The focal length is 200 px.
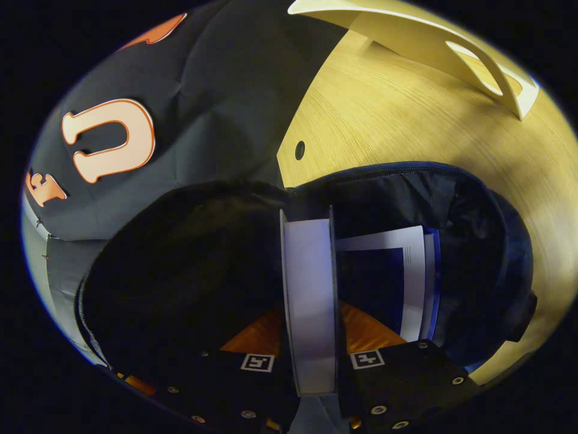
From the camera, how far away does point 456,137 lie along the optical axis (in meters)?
0.13

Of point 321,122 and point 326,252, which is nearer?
point 326,252

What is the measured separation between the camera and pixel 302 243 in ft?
0.39

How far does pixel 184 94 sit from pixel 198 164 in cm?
25.7

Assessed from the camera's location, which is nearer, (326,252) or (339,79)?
(326,252)

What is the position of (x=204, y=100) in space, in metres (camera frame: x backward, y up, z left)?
(-0.337, 0.302, 0.201)

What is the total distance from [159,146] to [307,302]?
0.54 metres

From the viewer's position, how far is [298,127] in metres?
0.48

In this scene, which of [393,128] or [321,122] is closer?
[393,128]

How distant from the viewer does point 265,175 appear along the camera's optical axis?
25.93 inches

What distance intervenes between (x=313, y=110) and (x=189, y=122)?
12.18 inches

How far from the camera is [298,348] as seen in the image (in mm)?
94

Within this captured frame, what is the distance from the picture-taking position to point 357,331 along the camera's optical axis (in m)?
0.08

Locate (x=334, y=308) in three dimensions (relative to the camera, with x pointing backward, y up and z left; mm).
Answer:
(-102, -63, -26)

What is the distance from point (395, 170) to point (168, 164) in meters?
0.57

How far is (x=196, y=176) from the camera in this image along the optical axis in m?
0.54

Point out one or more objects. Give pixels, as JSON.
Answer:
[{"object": "book", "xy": [399, 277]}]

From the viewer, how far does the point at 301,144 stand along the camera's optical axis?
47.7 cm
